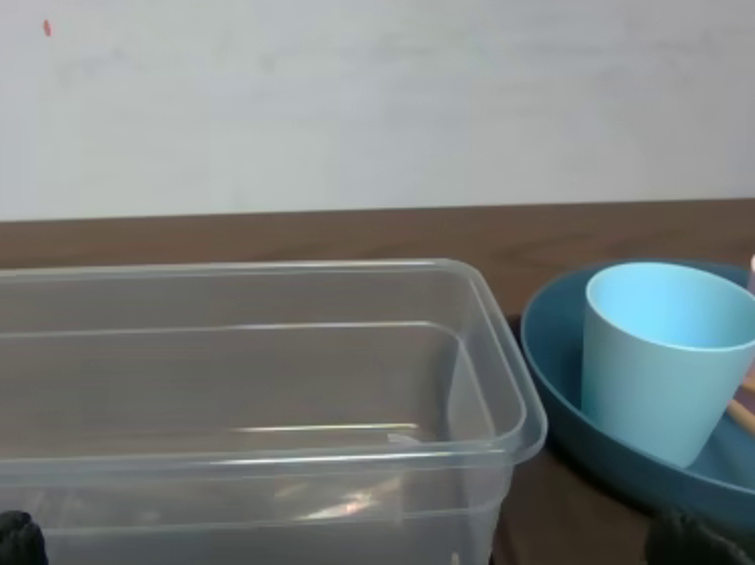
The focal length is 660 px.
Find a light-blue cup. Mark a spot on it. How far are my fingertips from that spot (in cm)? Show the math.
Where the fingertips would meet: pixel (337, 544), depth ≈ 9.5 cm
Light-blue cup: pixel (677, 321), depth ≈ 32.3 cm
Ahead = object depth - fingertip depth = 32.3 - 9.5 = 22.8 cm
Right of the fingertips ≈ 16.6 cm
Down from the fingertips ≈ -2.9 cm
Total distance = √(ahead² + right² + down²) = √(22.8² + 16.6² + (-2.9)²) = 28.4 cm
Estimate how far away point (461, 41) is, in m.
0.54
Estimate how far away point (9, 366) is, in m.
0.33
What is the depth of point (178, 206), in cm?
60.3
